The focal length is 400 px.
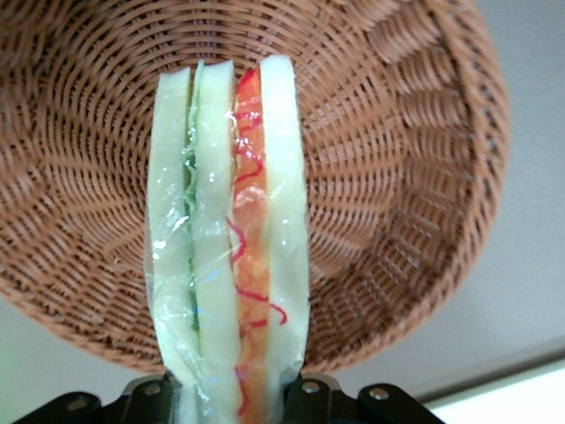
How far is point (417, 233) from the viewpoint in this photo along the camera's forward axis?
0.237 metres

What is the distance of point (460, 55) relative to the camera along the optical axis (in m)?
0.165

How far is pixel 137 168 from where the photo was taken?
0.242 meters

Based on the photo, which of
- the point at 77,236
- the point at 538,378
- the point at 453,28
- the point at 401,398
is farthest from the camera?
the point at 538,378

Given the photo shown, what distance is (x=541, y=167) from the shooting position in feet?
0.823

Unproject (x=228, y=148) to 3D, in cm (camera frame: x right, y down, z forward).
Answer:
(-1.7, -2.0, 12.7)

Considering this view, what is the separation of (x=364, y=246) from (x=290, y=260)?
0.153 meters

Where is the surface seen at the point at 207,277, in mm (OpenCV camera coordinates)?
(-22, 20, 119)

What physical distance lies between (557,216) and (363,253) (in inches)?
5.29

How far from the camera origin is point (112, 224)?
10.31 inches

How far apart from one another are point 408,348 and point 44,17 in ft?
1.122

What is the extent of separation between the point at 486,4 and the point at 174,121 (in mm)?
174

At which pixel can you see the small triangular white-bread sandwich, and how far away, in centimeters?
(228,254), 12.0 centimeters

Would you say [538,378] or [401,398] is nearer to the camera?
[401,398]

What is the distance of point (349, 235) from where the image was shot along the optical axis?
0.261 metres

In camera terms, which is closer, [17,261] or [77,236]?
[17,261]

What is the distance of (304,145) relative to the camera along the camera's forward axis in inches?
8.97

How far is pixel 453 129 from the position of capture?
19.3 cm
